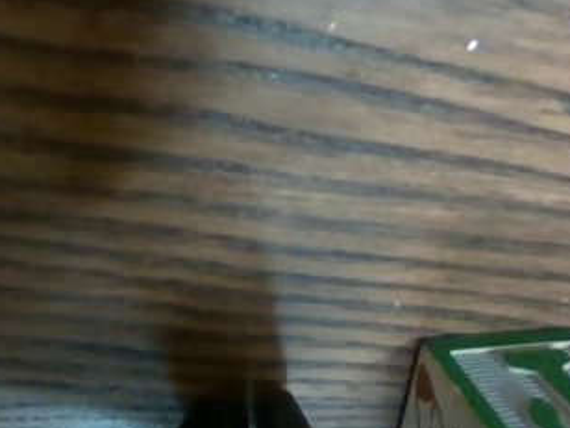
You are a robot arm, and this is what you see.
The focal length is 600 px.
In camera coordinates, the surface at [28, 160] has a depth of 71 mm.
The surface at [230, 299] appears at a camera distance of 87 mm.
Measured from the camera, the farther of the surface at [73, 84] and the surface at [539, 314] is the surface at [539, 314].
